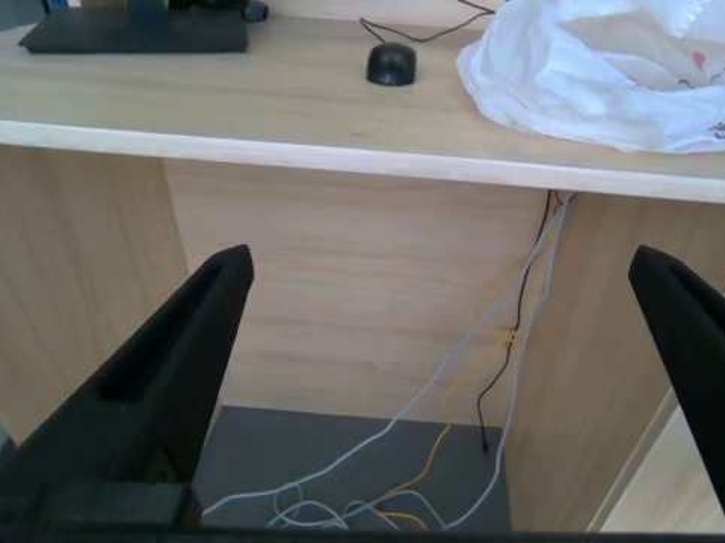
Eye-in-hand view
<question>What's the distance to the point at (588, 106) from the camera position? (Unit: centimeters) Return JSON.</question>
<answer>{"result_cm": 32.6}</answer>
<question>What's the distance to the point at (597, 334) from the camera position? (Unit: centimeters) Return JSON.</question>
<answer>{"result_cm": 66.0}</answer>
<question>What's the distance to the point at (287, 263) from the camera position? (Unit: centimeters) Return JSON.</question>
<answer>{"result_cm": 97.2}</answer>
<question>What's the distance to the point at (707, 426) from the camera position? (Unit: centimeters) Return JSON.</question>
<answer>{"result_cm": 9.3}</answer>
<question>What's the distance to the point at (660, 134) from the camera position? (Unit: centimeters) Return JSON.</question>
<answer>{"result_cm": 30.1}</answer>
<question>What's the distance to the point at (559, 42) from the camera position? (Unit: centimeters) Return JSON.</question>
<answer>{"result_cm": 31.7}</answer>
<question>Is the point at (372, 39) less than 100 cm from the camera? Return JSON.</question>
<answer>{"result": true}</answer>
